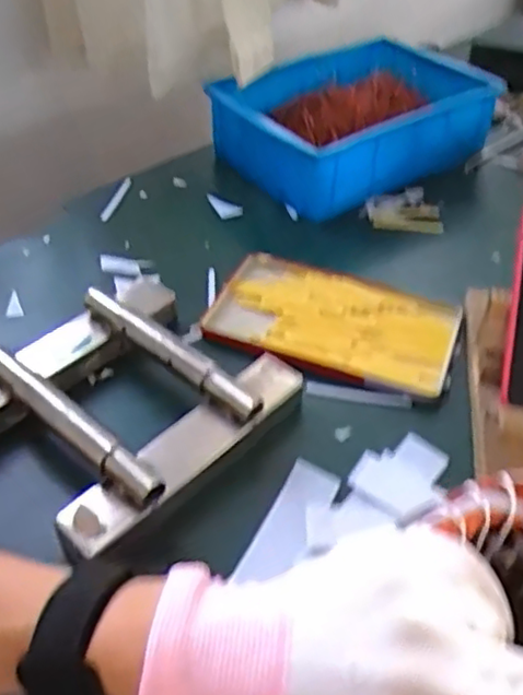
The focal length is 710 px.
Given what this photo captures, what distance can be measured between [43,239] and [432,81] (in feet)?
1.530

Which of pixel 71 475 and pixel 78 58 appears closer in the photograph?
pixel 71 475

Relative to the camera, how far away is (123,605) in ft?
0.918

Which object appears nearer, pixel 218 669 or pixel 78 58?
pixel 218 669

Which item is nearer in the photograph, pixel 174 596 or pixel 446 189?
pixel 174 596

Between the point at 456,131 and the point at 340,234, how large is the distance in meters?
0.186

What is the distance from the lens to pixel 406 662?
0.749 feet

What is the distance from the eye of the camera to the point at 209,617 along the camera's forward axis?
0.876ft

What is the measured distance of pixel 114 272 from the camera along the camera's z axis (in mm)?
639

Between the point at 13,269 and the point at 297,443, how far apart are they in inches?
12.25

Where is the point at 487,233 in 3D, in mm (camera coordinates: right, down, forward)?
(224, -114, 697)

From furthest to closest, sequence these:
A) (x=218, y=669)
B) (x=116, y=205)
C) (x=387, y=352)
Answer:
(x=116, y=205) > (x=387, y=352) > (x=218, y=669)

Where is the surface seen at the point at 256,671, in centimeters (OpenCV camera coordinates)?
(-0.2, 11.0, 24.6)

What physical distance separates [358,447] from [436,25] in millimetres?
1464

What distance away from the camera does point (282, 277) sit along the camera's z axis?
626mm

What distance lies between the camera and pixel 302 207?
2.343ft

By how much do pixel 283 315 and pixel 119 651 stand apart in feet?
1.193

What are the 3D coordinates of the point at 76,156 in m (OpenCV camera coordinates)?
(-0.278, -0.287, 1.040)

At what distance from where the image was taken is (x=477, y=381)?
1.743ft

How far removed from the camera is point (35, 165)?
1054 millimetres

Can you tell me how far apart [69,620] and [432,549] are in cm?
14.0

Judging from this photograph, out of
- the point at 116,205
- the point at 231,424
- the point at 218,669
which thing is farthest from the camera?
the point at 116,205

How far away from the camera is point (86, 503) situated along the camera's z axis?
1.449ft
